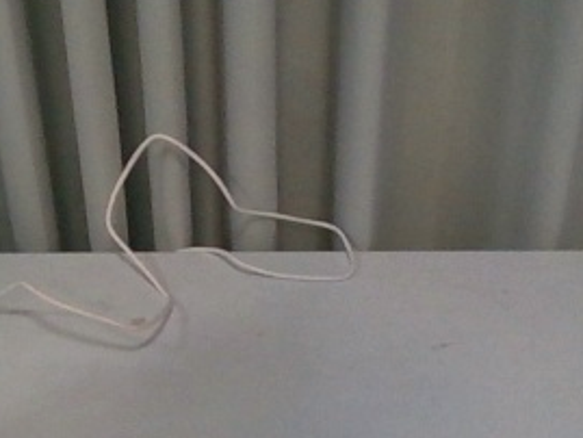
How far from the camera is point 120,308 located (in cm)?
52.3

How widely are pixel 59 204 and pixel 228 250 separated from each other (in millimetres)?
129

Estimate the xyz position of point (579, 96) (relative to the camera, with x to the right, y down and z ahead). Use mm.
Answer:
(189, -79, 592)

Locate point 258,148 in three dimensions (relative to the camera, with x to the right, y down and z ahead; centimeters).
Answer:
(-2.2, -4.6, 58.7)

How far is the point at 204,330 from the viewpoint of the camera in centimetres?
50.2

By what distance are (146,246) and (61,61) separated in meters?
0.137

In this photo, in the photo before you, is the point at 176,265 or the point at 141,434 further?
the point at 176,265

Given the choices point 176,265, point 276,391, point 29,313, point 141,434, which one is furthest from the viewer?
point 176,265

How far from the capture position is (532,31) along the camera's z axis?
0.599 meters

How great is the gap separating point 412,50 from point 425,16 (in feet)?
0.075

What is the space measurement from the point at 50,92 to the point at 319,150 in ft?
0.621

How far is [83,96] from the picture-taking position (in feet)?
1.863

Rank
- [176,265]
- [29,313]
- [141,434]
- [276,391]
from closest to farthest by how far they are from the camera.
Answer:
[141,434]
[276,391]
[29,313]
[176,265]

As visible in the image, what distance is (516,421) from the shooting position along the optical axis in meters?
0.430

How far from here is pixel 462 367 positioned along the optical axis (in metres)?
0.471

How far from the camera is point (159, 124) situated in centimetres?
57.4

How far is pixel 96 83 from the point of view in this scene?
1.853 ft

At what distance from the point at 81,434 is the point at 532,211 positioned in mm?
370

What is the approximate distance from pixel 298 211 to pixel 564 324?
20.1cm

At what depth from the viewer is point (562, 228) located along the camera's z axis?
2.097 ft

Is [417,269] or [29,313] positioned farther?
[417,269]

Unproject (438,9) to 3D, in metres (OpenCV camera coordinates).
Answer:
(0.094, -0.134, 0.585)

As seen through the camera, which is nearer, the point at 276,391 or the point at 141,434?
the point at 141,434
